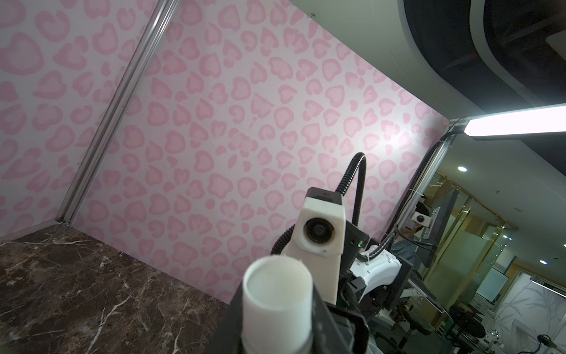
Query: Is the spot at <225, 328> or is the spot at <397, 121> the farther one from the camera?
Result: spot at <397, 121>
Query: How far away from the viewer does the spot at <239, 45> sit in centimetres? No need to be exact. Leave out the unit.
Result: 65
Query: Is the spot at <305, 244> at a shallower depth than the spot at <319, 137>?
Result: Yes
Query: How far away does the spot at <432, 22> sit from the point where this was shot in centimetres? No need to be exact. Leave out the unit.
Result: 167
Query: At what distance from the camera does the spot at <70, 282> appear in centimetres? No need to be exact. Leave out the unit.
Result: 46
